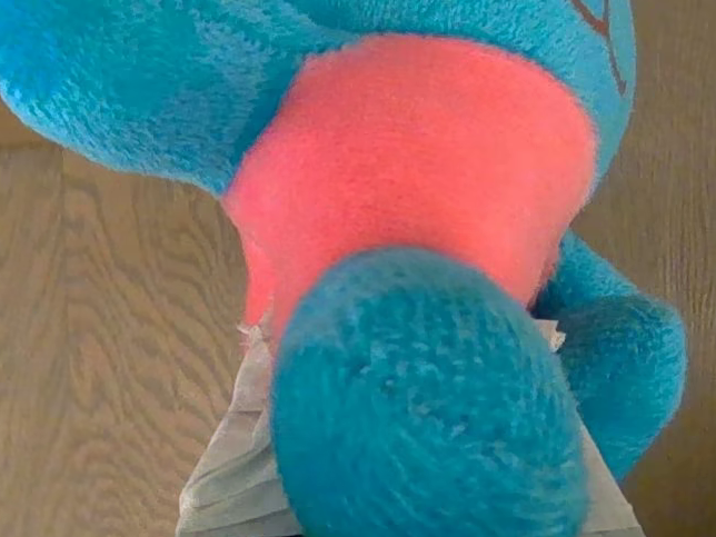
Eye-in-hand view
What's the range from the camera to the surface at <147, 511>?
Depth: 21.8 inches.

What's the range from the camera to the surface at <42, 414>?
Depth: 21.8 inches.

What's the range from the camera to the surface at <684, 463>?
Depth: 21.9 inches.

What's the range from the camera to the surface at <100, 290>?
Depth: 21.8 inches.

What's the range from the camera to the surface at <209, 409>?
Depth: 21.8 inches.

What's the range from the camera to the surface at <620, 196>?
Depth: 22.0 inches.

